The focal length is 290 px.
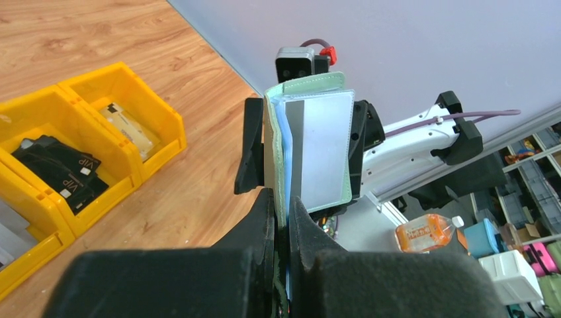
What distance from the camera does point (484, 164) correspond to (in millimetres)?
2266

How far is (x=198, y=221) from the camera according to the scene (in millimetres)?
527

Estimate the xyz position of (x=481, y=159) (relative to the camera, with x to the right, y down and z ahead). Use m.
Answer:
(1.591, -0.016, 2.299)

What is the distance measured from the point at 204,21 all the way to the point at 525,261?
4.171 m

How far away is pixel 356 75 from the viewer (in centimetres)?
80.0

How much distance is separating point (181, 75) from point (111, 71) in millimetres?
217

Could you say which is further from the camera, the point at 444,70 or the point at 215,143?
the point at 444,70

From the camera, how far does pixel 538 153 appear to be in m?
4.451

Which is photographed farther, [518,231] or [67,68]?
[518,231]

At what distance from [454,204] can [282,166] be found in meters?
4.759

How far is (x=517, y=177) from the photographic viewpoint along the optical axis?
14.821ft

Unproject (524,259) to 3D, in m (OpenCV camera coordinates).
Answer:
(2.774, 1.130, 3.280)

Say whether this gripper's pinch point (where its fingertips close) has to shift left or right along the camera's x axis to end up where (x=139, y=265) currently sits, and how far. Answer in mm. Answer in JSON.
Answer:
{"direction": "left", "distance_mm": 16}

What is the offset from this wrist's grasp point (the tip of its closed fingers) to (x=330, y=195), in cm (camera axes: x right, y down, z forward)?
(3.6, 0.7, 7.5)

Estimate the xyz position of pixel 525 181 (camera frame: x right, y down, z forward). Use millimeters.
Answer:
(3600, 288, 4232)

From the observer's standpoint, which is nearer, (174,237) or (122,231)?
(122,231)

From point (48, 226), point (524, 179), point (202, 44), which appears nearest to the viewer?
point (48, 226)

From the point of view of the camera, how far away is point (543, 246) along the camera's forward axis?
345.7cm

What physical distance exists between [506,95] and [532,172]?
4.781 meters

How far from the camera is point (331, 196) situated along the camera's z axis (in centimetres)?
22.5

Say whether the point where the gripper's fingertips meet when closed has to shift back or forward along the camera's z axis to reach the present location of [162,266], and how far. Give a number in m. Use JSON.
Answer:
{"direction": "back", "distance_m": 0.117}

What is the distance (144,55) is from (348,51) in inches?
20.10

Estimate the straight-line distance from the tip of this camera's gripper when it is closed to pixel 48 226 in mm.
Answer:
361

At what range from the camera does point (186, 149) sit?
1.932 ft

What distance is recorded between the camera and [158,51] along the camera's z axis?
67.0 centimetres

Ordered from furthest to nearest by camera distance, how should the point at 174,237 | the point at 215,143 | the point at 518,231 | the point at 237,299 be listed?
1. the point at 518,231
2. the point at 215,143
3. the point at 174,237
4. the point at 237,299

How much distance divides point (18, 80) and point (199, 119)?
0.306m
